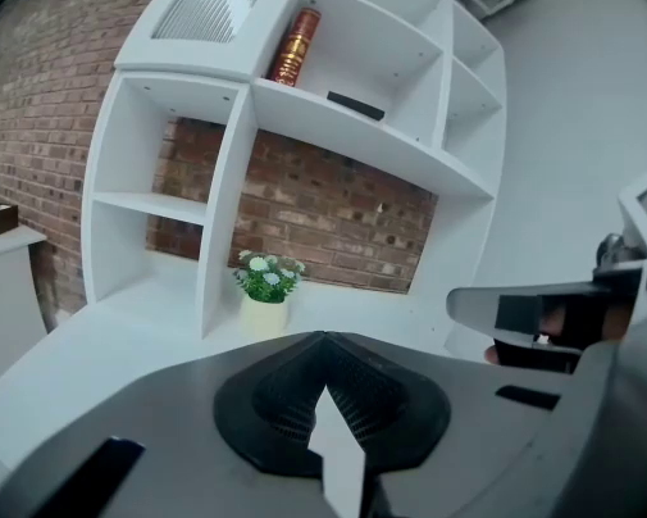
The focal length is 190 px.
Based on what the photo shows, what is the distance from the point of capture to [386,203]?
686 mm

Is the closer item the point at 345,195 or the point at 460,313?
the point at 460,313

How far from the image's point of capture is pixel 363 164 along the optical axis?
24.45 inches

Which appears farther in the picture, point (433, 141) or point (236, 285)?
point (236, 285)

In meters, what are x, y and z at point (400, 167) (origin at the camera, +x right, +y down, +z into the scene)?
(0.224, -0.261, 0.500)

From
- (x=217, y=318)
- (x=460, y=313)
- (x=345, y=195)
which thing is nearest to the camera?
(x=460, y=313)

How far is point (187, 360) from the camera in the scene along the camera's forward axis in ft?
0.956

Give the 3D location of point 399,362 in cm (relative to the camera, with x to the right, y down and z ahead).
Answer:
(3.1, 4.3, 7.4)

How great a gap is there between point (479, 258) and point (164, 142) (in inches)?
40.94

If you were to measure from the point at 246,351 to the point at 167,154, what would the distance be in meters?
0.694

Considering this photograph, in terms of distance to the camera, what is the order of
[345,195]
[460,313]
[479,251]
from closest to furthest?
[460,313]
[479,251]
[345,195]

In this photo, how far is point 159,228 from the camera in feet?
1.704

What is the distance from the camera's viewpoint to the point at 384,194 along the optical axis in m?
0.675

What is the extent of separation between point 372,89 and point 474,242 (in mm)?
596

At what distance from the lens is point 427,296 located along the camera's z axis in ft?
2.180

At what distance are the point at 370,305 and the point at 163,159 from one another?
0.874 metres

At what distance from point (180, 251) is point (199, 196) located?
7.83 inches

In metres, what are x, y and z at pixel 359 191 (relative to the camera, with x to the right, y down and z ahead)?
(0.127, -0.236, 0.648)

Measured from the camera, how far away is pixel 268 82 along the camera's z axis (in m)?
0.244

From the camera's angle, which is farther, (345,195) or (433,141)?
(345,195)

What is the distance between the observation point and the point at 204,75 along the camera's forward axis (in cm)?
20.9

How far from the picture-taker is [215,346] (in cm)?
35.1

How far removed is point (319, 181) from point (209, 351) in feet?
1.836
